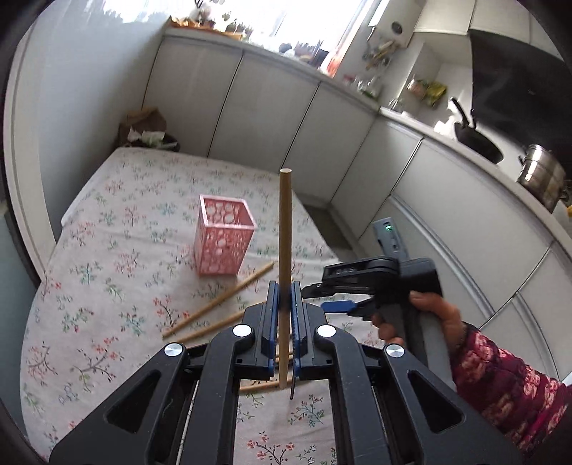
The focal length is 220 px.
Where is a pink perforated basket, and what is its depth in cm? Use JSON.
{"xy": [227, 231], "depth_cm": 28.3}
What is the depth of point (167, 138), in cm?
70.7
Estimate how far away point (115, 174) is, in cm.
38.9
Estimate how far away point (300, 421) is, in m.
0.193
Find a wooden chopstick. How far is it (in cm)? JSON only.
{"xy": [267, 267], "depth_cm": 38.7}
